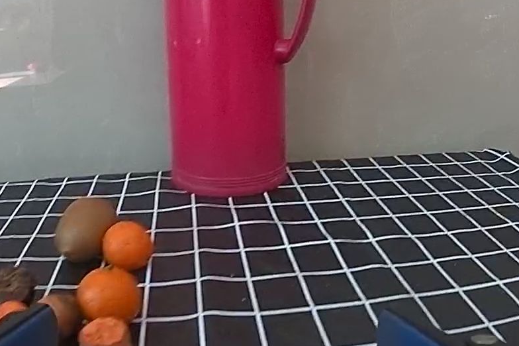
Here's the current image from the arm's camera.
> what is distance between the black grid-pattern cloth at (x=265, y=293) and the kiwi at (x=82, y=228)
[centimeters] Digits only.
15.3
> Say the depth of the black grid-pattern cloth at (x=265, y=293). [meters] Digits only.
0.348
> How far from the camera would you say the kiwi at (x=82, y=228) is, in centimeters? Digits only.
38.3
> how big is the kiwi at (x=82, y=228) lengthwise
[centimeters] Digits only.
5.7
